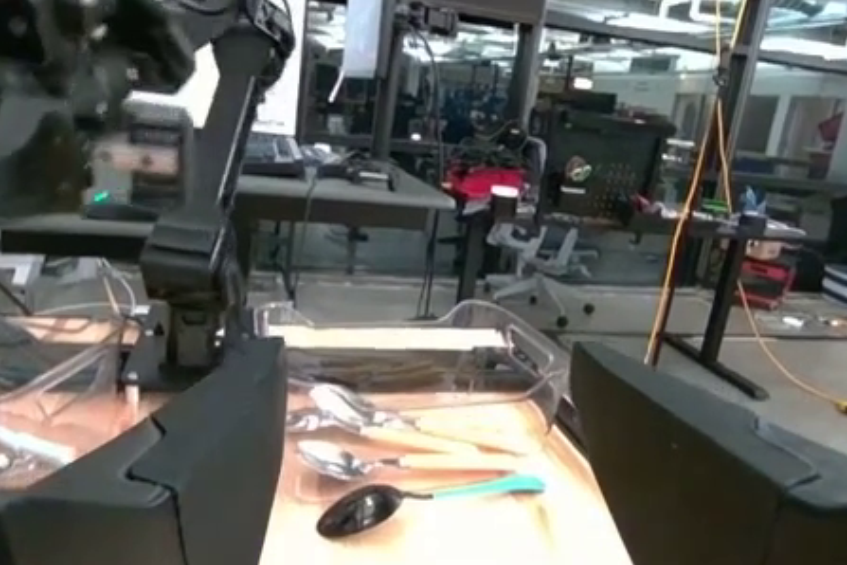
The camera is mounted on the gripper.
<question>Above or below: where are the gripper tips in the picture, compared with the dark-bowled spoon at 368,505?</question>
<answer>above</answer>
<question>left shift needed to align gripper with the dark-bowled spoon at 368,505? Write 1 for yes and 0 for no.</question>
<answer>1</answer>
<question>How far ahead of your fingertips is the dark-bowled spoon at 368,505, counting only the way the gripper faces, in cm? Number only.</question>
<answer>26.7</answer>
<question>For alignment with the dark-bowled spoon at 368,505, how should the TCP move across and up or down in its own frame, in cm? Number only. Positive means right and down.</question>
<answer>[-2.5, 27.9]</answer>
